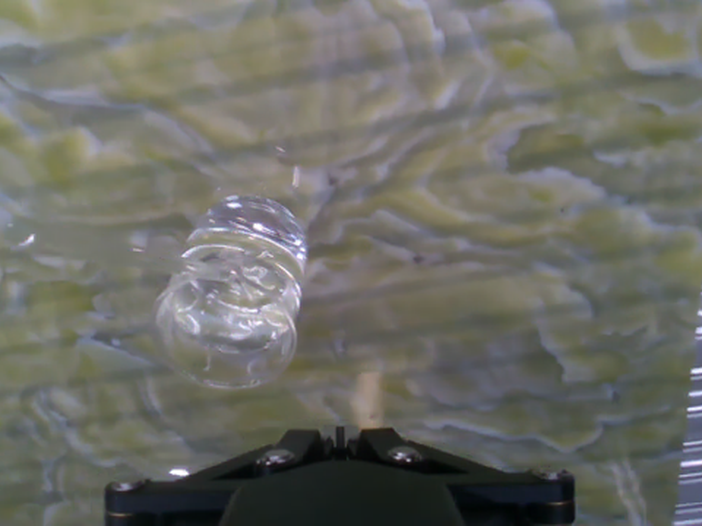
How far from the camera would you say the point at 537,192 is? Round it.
Looks like 41 cm.
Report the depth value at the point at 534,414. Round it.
Depth: 52 cm.
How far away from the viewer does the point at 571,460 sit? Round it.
I'd estimate 55 cm.
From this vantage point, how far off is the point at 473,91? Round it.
It's roughly 38 cm from the lens.
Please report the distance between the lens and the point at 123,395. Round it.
The depth is 51 cm.
